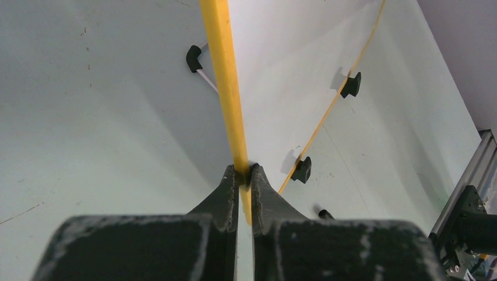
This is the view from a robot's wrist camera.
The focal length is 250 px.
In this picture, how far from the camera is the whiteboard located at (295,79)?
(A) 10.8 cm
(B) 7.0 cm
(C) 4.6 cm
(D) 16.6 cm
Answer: (D) 16.6 cm
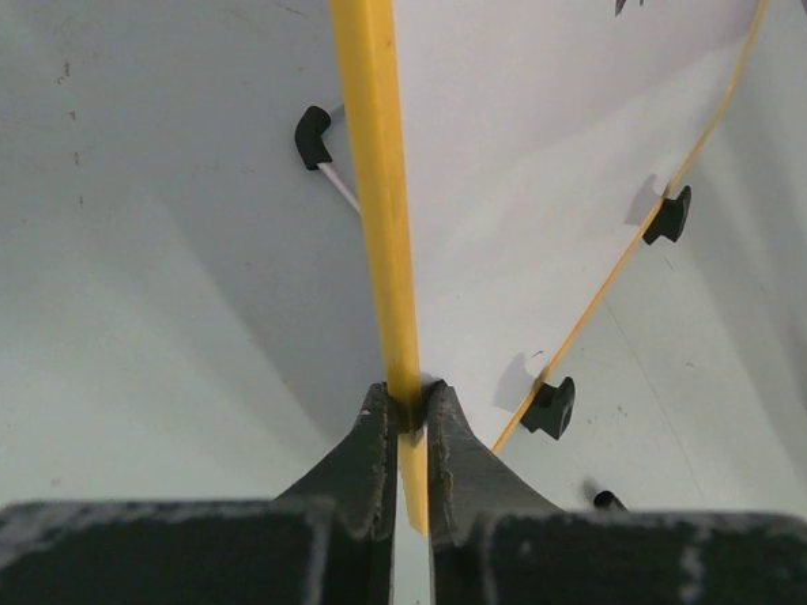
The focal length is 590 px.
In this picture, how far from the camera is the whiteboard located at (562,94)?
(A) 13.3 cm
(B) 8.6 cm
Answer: (A) 13.3 cm
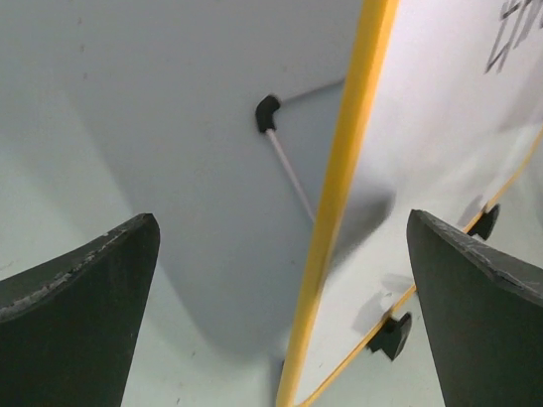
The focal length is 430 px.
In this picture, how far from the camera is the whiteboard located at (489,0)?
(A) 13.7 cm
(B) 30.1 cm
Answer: (A) 13.7 cm
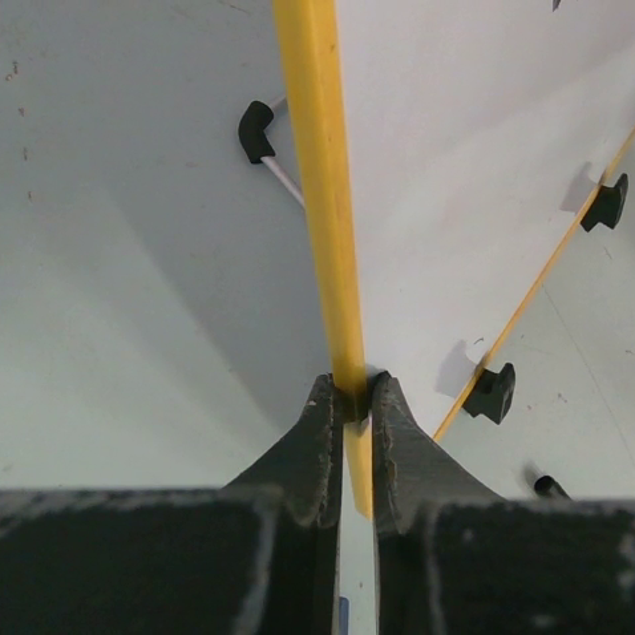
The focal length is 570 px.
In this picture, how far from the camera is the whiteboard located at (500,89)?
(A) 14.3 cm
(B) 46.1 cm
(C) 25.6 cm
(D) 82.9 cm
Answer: (A) 14.3 cm
